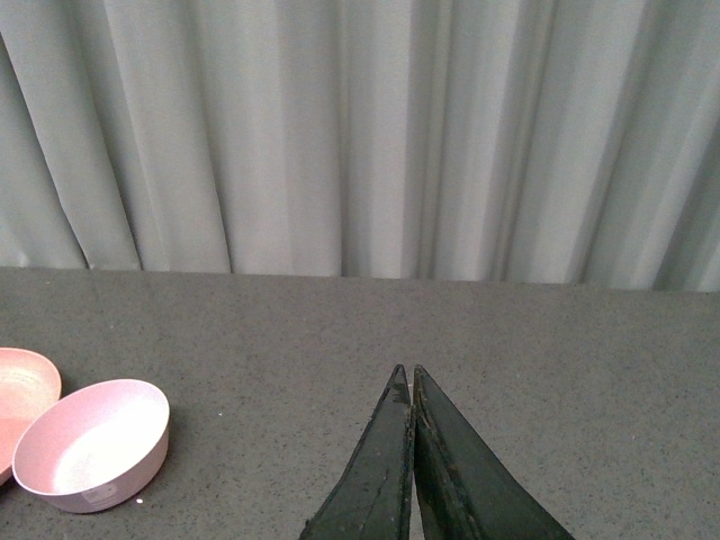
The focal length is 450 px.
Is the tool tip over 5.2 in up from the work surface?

Yes.

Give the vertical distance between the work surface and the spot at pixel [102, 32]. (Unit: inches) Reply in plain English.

Its height is 13.5 in.

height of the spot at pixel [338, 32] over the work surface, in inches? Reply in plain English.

It's 13.5 in up.

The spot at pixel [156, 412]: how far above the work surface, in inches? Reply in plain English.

Its height is 1.2 in.

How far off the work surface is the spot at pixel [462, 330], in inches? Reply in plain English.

It's 0.0 in up.

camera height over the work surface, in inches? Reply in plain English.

The camera is at 14.2 in.

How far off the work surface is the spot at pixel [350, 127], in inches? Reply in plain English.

Its height is 8.8 in.

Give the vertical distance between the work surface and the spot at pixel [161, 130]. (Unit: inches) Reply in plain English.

Its height is 9.1 in.

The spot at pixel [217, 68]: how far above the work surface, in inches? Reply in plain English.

It's 11.9 in up.

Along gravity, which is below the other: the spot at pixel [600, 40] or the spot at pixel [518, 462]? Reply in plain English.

It's the spot at pixel [518, 462].

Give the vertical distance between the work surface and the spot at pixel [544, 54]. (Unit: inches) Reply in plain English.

It's 12.5 in up.

